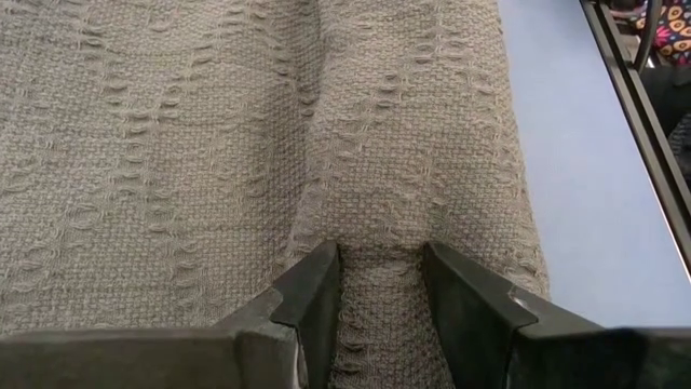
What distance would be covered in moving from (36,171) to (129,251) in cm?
4.2

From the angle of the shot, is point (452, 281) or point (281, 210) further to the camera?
point (281, 210)

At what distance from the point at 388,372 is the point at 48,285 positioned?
0.336 ft

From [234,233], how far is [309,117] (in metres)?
0.055

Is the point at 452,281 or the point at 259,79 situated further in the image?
the point at 259,79

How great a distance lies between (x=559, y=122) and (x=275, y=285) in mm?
168

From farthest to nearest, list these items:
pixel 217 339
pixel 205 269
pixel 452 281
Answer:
pixel 205 269, pixel 452 281, pixel 217 339

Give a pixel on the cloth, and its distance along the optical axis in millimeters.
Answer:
[377, 265], 103 millimeters

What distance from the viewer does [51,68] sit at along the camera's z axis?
128 millimetres

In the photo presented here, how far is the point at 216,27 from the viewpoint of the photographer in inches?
5.83

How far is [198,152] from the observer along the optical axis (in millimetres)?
127

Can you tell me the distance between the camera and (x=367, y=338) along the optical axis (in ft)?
0.321

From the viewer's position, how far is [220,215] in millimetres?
120

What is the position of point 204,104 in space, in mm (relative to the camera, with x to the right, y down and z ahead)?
(-55, -36, 134)

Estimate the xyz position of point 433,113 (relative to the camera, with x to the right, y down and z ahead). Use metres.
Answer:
(0.027, -0.027, 0.111)

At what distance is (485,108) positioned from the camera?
0.112m

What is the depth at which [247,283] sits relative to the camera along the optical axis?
0.377ft

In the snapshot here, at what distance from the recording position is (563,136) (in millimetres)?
173
